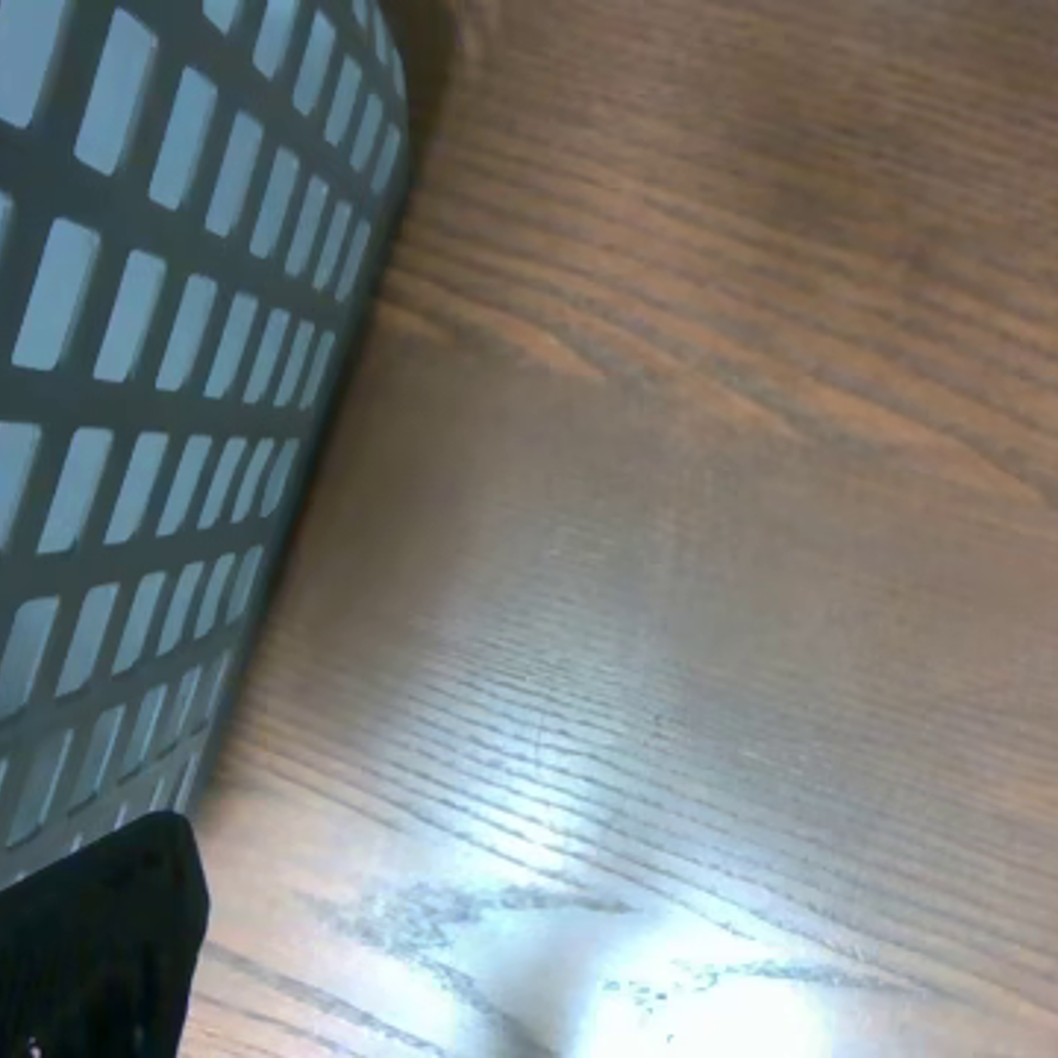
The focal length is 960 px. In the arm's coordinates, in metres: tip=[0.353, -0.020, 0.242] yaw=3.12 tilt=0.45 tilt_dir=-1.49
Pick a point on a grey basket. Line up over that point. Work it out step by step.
Grey basket: at (51, 204)
Where the gripper would land: (680, 619)
Offset right in the image ≈ -0.104 m
Offset up in the image ≈ 0.087 m
Image right, in the arm's axes = (cos(yaw), sin(yaw)) = (cos(3.12), sin(3.12)) = (-1.000, 0.022)
Image up, in the arm's axes = (-sin(yaw), cos(yaw)) = (-0.022, -1.000)
Move = offset right * image right + offset up * image up = -0.104 * (-1.000, 0.022) + 0.087 * (-0.022, -1.000) = (0.102, -0.089) m
Goal = tip + move = (0.353, -0.020) + (0.102, -0.089) = (0.455, -0.109) m
Distance to move = sqrt(0.102^2 + (-0.089)^2) = 0.135 m
Already lined up (within 0.02 m)? 0.135 >= 0.02, so no
